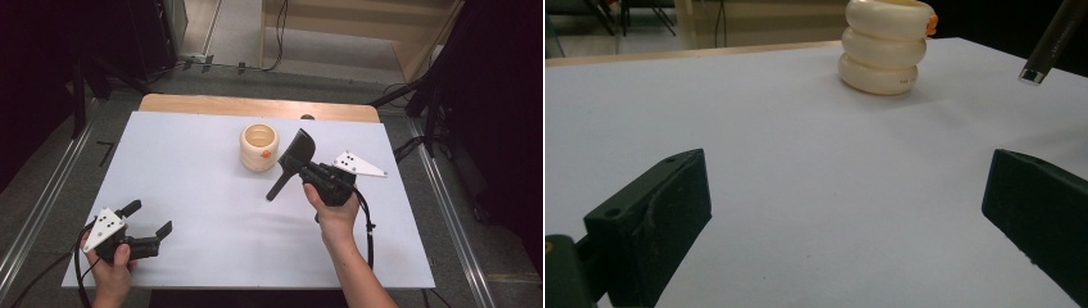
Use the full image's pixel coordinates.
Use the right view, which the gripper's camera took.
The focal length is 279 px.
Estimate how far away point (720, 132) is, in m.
0.241
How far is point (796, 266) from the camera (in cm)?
14.9
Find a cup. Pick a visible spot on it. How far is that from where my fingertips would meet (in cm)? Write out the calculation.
Where the fingertips would meet: at (841, 159), depth ≈ 11.2 cm
Cup: at (883, 44), depth ≈ 30.5 cm
Forward = object depth - fingertip depth = 30.5 - 11.2 = 19.3 cm
Right of the fingertips ≈ 6.4 cm
Down from the fingertips ≈ -12.3 cm
Straight-line distance = sqrt(forward^2 + right^2 + down^2) = sqrt(19.3^2 + 6.4^2 + (-12.3)^2) = 23.8 cm
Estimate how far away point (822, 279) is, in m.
0.144
